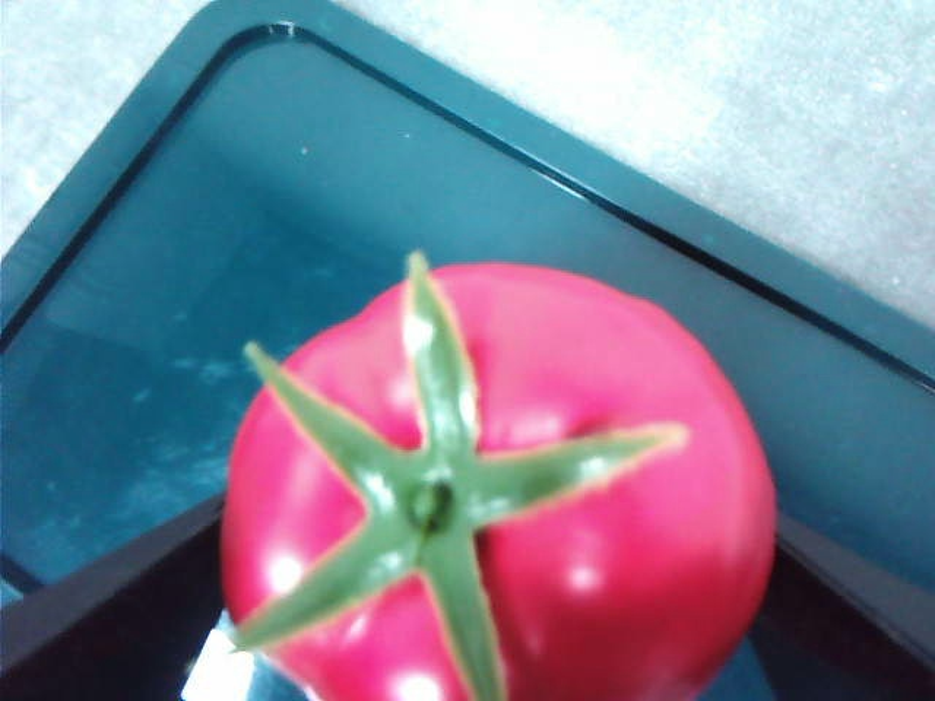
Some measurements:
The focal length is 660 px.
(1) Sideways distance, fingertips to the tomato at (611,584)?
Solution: right by 0.013 metres
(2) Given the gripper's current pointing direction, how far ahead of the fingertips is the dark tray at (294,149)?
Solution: 0.063 metres
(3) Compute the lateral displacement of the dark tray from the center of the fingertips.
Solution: left by 0.046 metres
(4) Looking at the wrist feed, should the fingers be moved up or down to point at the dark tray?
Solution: up
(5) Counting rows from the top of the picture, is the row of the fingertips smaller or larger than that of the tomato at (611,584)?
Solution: smaller
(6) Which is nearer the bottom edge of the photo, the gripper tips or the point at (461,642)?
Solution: the point at (461,642)
